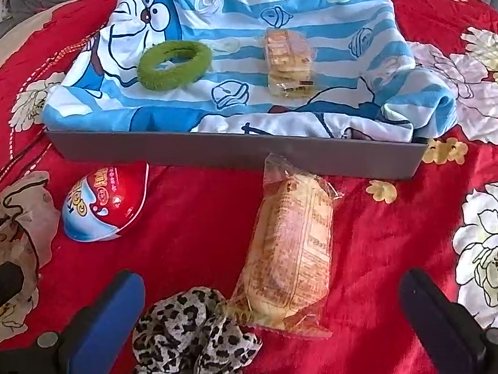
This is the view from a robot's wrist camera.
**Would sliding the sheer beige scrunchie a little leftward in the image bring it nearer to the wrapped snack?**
no

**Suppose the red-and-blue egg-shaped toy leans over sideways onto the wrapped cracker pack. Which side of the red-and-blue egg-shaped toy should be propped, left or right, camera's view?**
right

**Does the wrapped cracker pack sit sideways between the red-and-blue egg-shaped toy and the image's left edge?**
no

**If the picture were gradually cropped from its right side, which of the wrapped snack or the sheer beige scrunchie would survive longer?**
the sheer beige scrunchie

